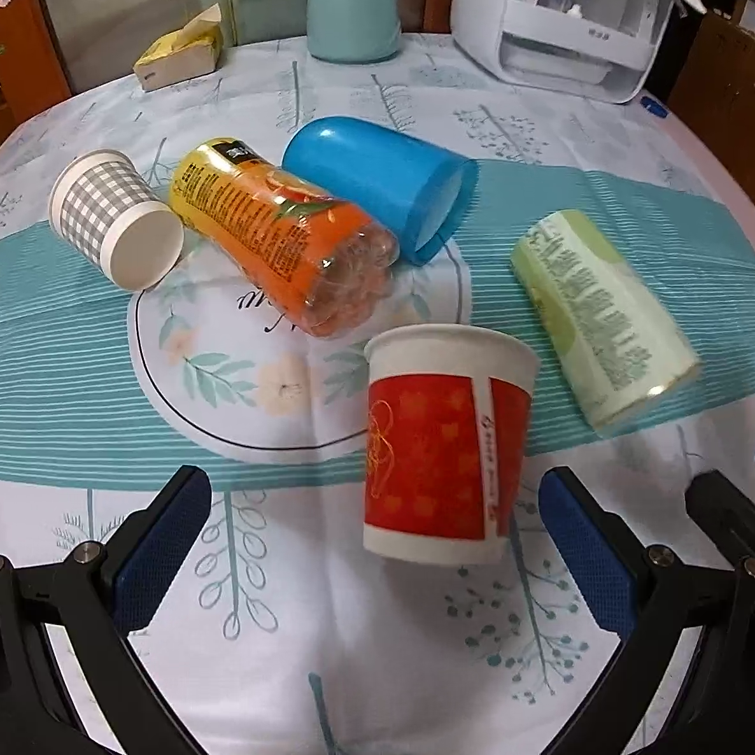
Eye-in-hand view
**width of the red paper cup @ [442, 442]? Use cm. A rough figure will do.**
6 centimeters

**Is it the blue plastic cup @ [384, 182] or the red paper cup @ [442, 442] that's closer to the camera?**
The red paper cup

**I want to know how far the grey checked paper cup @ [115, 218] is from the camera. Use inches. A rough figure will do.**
6 inches

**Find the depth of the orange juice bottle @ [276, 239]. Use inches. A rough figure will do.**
6 inches

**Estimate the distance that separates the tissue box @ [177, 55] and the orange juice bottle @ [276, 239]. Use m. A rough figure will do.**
0.40 meters

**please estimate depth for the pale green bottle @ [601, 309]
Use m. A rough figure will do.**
0.15 meters

